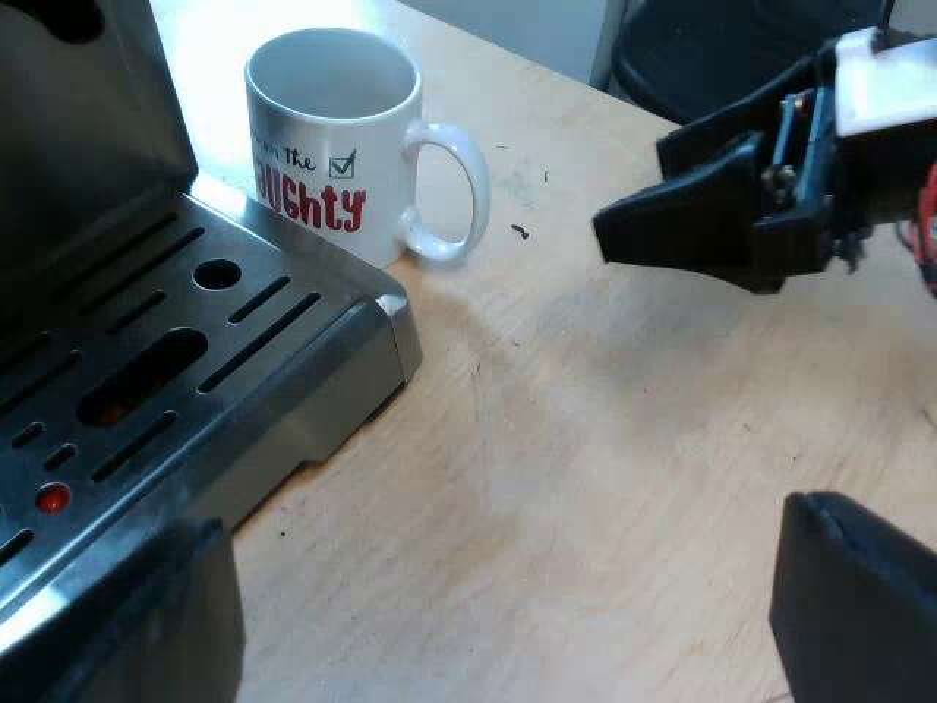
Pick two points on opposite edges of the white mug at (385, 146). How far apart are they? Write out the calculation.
Real size ≈ 10.4 cm
Edge pixels: (252, 149), (475, 145)
Size in the image = sqrt((475 - 252)^2 + (149 - 145)^2) = 223 px
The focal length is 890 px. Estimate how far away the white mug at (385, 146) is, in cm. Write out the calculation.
Depth = focal length * real size / size in the image = 890 * 10.4 / 223 = 41.5 cm
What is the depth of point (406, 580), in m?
0.35
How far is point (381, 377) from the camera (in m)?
0.38
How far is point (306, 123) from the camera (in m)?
0.39
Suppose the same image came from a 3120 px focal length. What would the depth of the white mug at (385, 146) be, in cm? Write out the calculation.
Depth = focal length * real size / size in the image = 3120 * 10.4 / 223 = 145.5 cm
